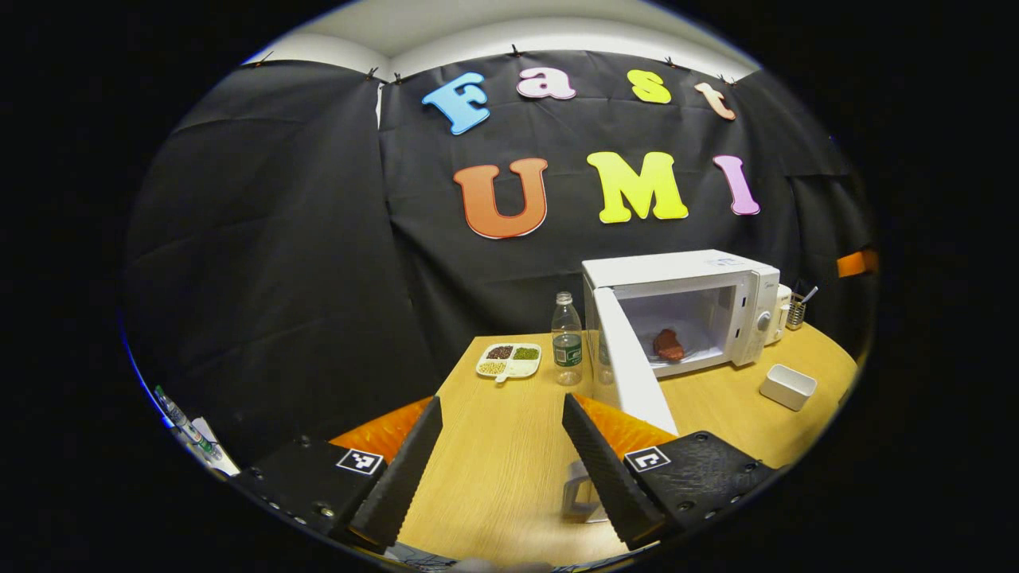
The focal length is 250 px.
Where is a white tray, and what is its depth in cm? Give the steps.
Position in the image: (518, 368)
Opposite edges: (477, 362), (539, 362)
Size in the image = 539 - 477 = 62 px
True size ≈ 15.1 cm
Distance from the camera = focal length × true size / size in the image = 250 × 15.1 / 62 = 60.9 cm
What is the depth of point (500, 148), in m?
0.730
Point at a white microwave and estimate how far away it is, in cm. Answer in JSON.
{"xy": [631, 307], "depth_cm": 57.0}
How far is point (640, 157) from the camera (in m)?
0.692
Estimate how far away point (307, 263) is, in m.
0.514
